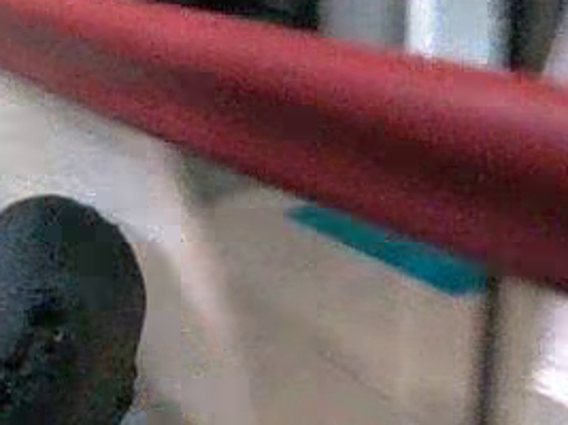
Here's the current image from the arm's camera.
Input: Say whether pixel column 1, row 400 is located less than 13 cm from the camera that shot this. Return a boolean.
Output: True
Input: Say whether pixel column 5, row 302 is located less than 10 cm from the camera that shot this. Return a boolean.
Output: True
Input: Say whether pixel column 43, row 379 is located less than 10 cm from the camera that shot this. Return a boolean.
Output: True
